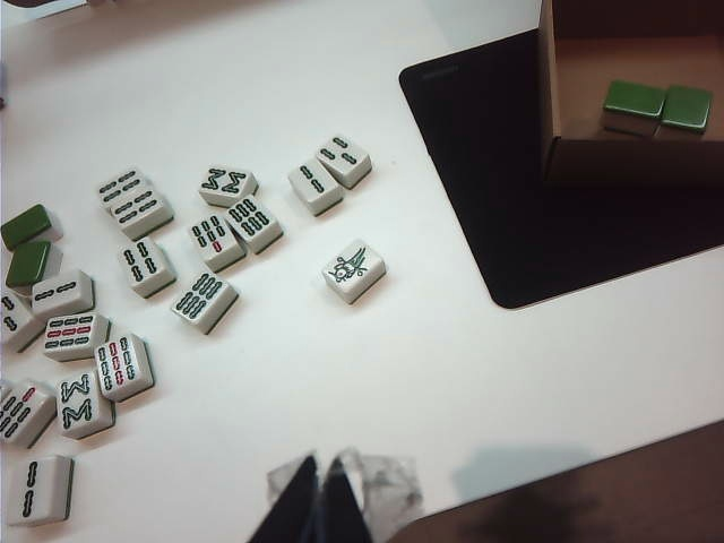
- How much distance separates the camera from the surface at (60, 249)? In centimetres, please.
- 49.3 cm
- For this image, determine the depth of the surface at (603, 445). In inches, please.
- 13.7 in
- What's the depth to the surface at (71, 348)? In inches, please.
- 16.5 in
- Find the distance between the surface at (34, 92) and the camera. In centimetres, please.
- 61.4 cm
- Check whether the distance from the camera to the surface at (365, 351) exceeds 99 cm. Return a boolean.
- false
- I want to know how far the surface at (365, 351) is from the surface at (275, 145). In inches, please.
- 9.5 in
